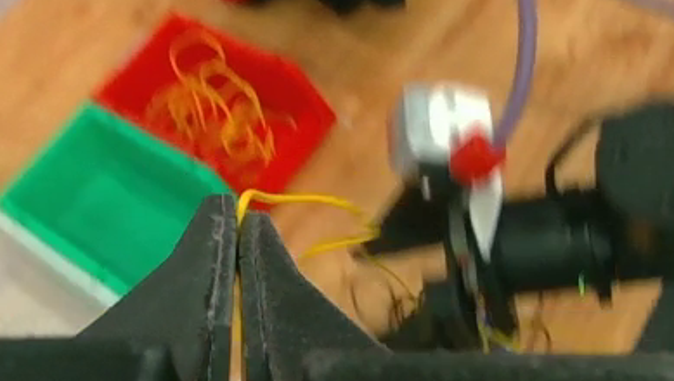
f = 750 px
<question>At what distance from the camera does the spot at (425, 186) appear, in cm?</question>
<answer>35.3 centimetres</answer>
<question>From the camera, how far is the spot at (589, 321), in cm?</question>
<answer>60.3 centimetres</answer>
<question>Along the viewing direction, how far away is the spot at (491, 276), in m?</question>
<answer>0.387 metres</answer>
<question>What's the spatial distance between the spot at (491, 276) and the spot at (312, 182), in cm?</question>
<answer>30.4 centimetres</answer>
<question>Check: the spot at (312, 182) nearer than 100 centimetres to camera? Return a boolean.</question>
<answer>True</answer>
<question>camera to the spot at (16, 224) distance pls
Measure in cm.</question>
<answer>57.2 centimetres</answer>
